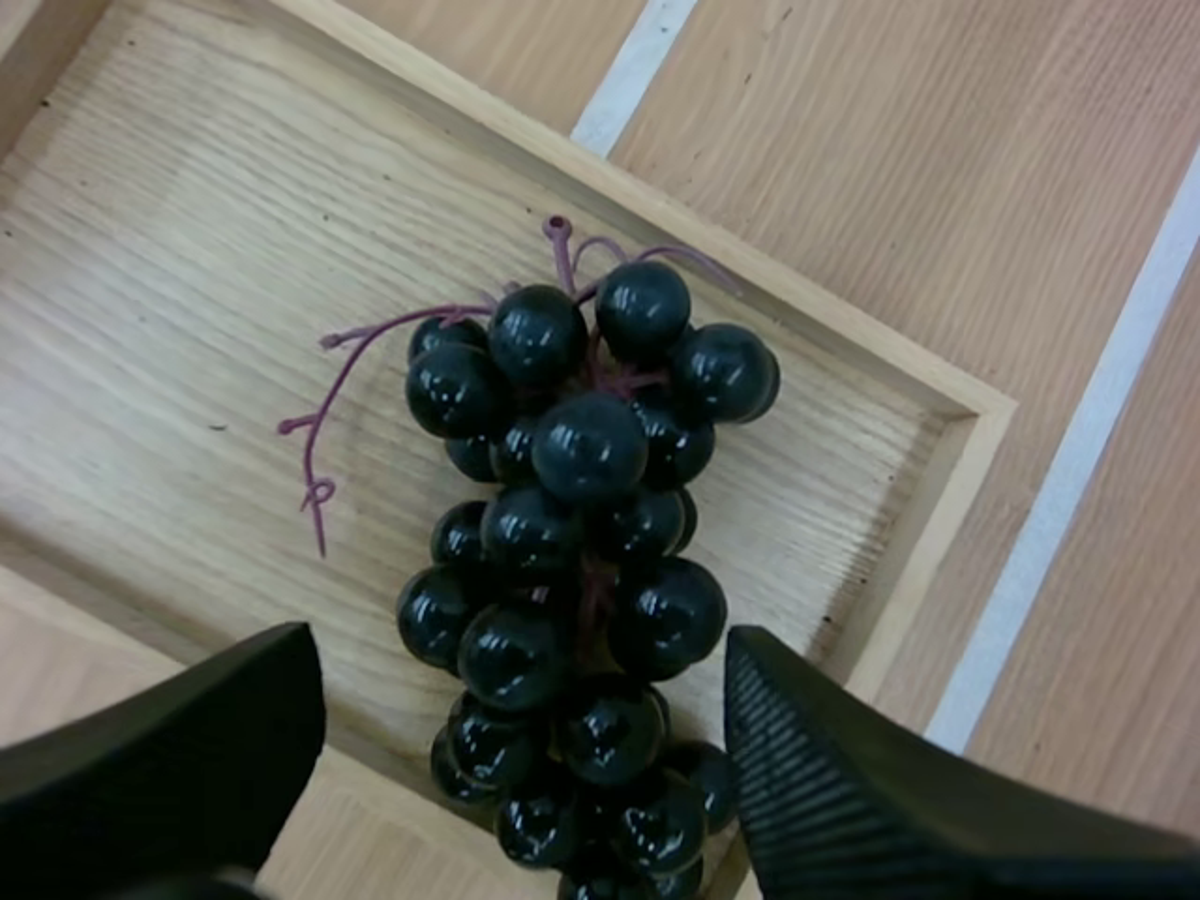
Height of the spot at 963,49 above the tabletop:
0 mm
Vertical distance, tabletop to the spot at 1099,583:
0 mm
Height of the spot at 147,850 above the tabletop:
116 mm
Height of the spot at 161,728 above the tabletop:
114 mm
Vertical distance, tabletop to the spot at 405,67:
23 mm
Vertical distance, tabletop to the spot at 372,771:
22 mm
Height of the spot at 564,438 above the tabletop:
63 mm
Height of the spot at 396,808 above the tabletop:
23 mm
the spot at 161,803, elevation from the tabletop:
114 mm
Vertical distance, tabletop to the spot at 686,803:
45 mm
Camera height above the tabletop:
195 mm
